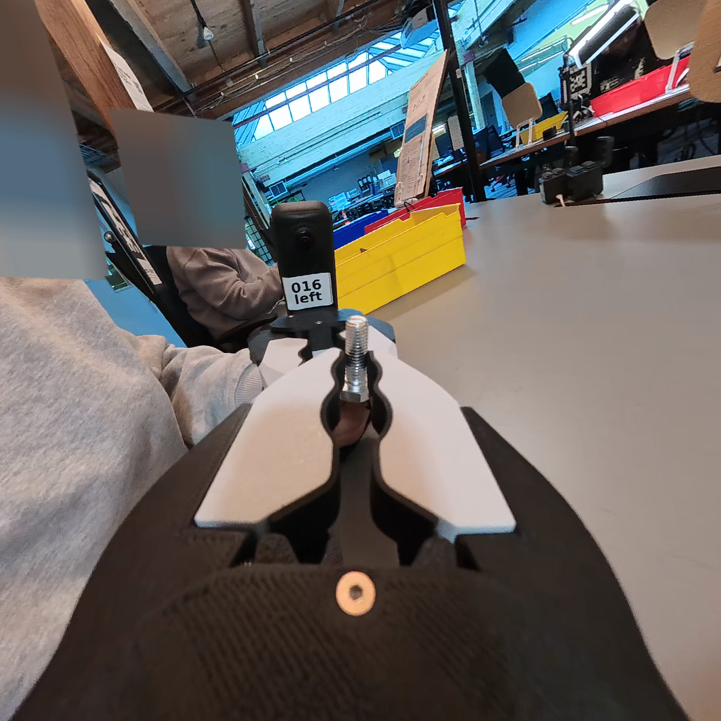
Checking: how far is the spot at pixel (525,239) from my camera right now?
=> ~59.1 centimeters.
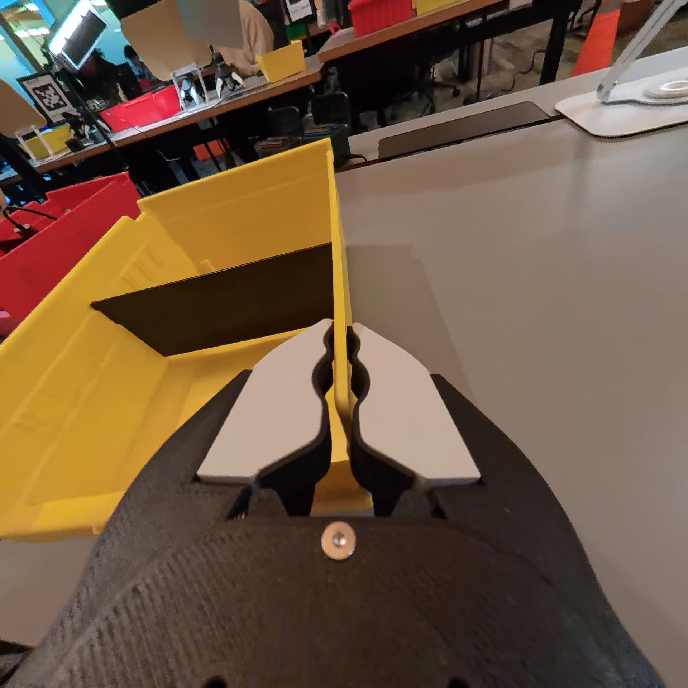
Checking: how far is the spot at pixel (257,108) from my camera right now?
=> ~155.4 centimeters.
